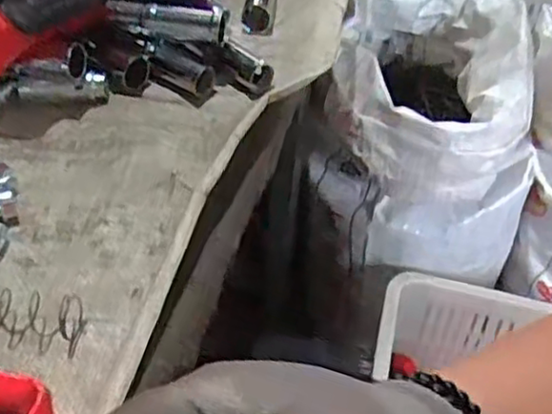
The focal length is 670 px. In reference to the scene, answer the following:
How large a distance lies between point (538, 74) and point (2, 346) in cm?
74.8

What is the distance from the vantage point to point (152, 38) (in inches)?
22.22

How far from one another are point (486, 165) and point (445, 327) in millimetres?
224

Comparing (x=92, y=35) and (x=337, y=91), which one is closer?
(x=92, y=35)

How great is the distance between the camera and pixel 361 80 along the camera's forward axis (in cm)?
76.6

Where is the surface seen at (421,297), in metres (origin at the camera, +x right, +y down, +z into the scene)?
(0.184, 0.114, 0.854)

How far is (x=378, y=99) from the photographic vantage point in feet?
2.461

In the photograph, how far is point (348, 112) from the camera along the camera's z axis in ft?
2.540

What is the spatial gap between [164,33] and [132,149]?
13.3 cm

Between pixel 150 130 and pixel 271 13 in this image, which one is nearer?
pixel 150 130

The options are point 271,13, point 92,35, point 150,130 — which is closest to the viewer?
point 150,130

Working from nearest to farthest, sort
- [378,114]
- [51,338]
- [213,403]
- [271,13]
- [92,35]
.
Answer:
[213,403] < [51,338] < [92,35] < [271,13] < [378,114]

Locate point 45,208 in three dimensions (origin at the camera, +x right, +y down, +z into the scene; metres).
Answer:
(-0.158, 0.001, 0.455)

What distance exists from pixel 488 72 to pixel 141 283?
1.978ft

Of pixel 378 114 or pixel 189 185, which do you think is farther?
pixel 378 114

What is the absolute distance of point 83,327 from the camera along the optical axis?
0.379 meters

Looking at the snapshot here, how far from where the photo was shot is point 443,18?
102.5 cm

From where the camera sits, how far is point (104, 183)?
1.517 feet

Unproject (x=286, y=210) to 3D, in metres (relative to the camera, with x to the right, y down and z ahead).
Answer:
(0.014, 0.004, 0.894)

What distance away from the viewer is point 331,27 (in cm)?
63.9

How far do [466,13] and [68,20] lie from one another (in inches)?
26.75

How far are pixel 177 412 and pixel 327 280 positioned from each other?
736mm

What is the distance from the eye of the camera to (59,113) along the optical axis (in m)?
0.540
